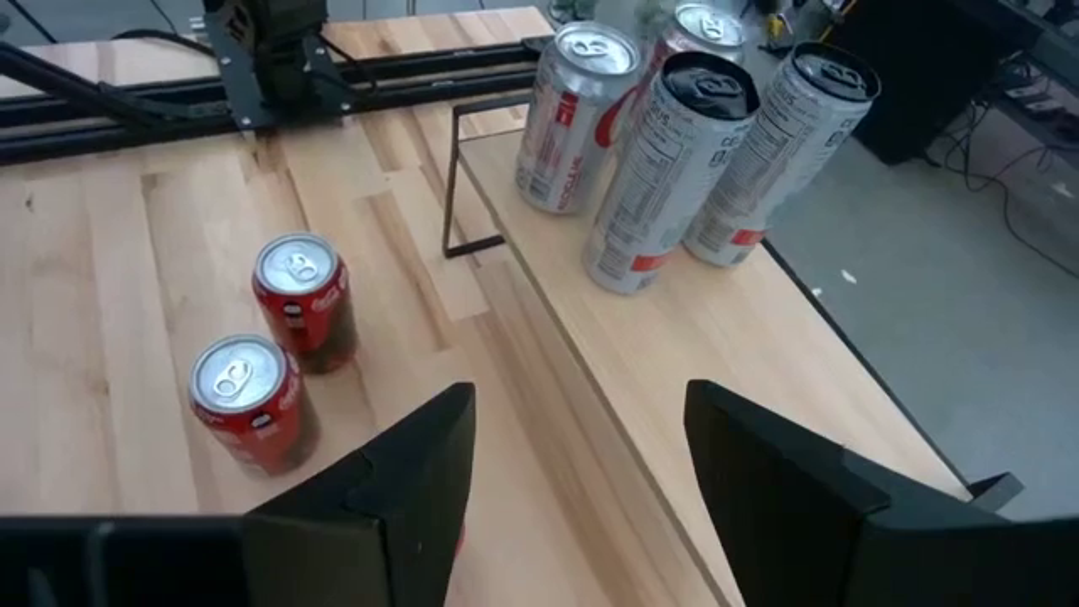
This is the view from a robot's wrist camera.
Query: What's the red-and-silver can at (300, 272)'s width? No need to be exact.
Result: 62 millimetres
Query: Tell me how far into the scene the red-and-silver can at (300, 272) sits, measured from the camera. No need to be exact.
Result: 383 millimetres
